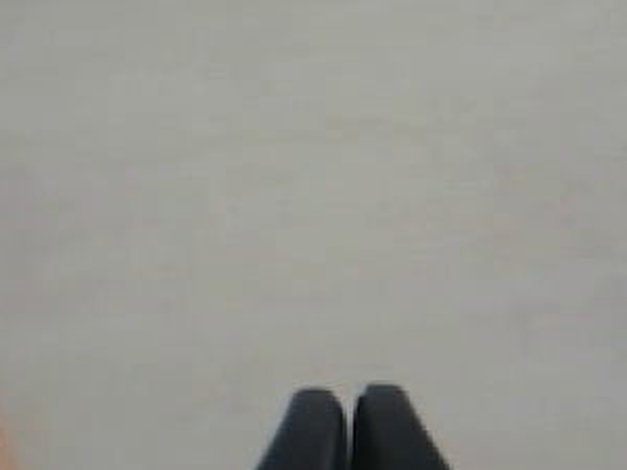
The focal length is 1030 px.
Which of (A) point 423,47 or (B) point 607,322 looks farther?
(A) point 423,47

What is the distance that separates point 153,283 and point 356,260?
0.078 metres

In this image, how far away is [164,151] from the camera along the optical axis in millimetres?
463

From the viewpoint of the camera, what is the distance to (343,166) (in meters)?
0.441

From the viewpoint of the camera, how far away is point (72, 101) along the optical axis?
50.4cm

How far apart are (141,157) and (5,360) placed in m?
0.123

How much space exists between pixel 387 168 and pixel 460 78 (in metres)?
0.079

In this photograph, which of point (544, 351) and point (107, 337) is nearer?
point (544, 351)

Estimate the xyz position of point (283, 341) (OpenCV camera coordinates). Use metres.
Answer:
(-0.011, 0.037, 0.364)

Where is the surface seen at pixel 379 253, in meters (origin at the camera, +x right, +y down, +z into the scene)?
(0.025, 0.007, 0.395)

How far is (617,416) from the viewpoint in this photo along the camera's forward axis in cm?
32.4

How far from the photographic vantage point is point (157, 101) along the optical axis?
19.62 inches

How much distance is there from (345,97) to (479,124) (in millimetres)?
67

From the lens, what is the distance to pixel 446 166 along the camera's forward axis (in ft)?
1.423

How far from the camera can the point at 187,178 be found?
0.446m

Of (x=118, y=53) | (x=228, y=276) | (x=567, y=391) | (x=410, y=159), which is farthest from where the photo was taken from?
(x=118, y=53)

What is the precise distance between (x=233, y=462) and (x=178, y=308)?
0.076m

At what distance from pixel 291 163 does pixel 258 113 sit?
0.045 meters

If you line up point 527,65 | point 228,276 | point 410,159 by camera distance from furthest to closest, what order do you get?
point 527,65 → point 410,159 → point 228,276

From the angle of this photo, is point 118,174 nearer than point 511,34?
Yes

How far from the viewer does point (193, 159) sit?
1.498 ft

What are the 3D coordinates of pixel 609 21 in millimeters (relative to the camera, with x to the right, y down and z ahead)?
(150, -109, 515)

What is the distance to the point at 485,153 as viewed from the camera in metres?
0.439
